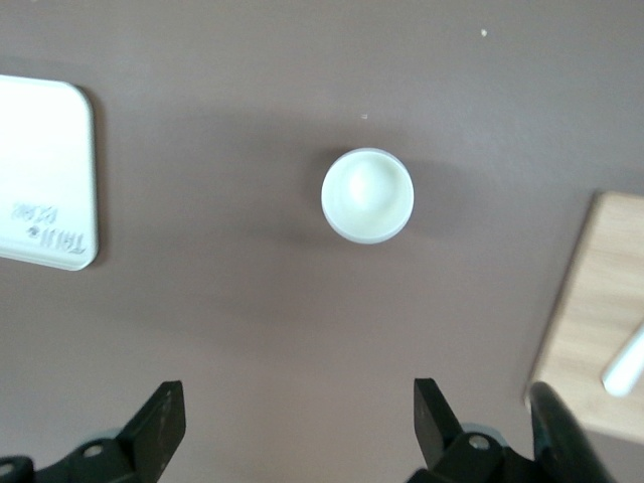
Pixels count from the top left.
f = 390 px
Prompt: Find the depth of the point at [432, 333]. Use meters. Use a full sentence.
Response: The distance from the camera to the point at [432, 333] is 0.425 m.

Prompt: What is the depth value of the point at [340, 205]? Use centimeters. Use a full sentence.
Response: Along the camera's viewing axis, the point at [340, 205] is 33.3 cm out.

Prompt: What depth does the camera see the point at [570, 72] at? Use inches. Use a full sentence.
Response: In camera coordinates, the point at [570, 72] has a depth of 13.4 in.

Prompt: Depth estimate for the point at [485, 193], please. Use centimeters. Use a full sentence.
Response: Seen from the camera, the point at [485, 193] lies at a depth of 38.0 cm.

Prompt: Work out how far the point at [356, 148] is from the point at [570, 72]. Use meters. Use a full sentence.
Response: Measured in 3D, the distance from the point at [356, 148] to the point at [570, 72] is 0.200 m.

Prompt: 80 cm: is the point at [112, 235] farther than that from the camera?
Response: No.

